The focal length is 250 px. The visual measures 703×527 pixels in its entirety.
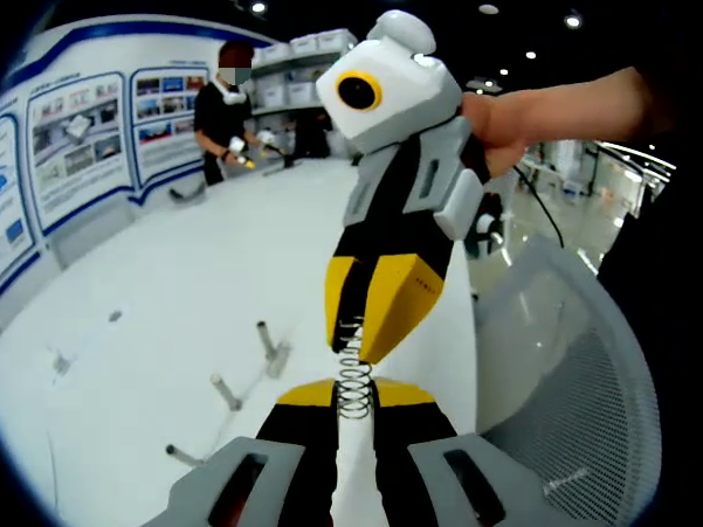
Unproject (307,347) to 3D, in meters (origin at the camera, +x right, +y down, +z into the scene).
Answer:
(-0.056, 0.107, 0.298)

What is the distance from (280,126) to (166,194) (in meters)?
1.411

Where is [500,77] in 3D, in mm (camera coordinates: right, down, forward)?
(2975, -3698, 3219)

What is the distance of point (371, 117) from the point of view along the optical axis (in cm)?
12.4

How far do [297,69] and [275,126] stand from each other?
73.7 cm

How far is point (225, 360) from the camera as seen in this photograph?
27.0cm

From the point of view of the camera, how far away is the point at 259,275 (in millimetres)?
434

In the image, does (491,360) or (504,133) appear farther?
(491,360)

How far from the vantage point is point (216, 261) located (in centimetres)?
47.5

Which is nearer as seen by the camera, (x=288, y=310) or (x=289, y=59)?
(x=288, y=310)

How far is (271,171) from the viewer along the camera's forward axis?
135.5cm

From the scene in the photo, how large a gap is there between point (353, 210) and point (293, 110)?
2642 millimetres

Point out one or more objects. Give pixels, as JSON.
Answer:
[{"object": "small spring", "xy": [351, 363]}]

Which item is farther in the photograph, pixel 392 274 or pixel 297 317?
pixel 297 317

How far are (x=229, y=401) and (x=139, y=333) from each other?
23.5cm

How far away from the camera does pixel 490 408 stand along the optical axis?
227 millimetres

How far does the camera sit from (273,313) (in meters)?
0.350

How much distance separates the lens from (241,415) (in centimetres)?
20.9
